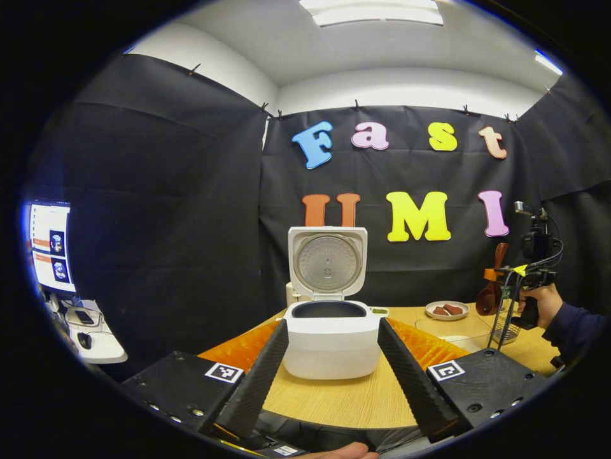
Query: Give me the range from the camera to point column 466, row 287.
Result: Somewhere near 32.0 inches.
Query: Could you work out the distance between point column 362, row 219 and point column 430, row 218?
Result: Around 15.1 inches.
Query: I need the actual distance from point column 258, row 176 to point column 400, row 207, not the on-screen one.
Result: My estimate is 34.2 inches.
